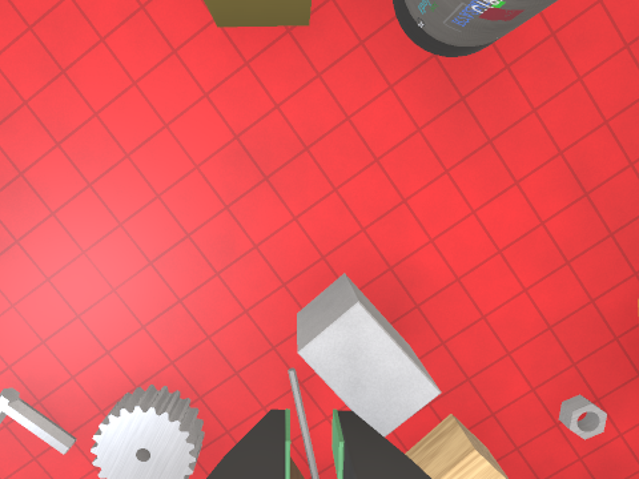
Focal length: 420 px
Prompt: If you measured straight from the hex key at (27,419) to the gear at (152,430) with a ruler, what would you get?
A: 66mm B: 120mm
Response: A

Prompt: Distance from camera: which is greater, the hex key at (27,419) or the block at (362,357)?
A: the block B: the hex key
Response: B

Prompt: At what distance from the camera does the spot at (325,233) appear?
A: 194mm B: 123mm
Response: A

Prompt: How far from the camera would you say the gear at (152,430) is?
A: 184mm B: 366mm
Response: A

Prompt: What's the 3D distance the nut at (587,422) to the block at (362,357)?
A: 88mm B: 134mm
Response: B

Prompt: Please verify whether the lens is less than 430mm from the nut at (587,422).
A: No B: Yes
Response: B

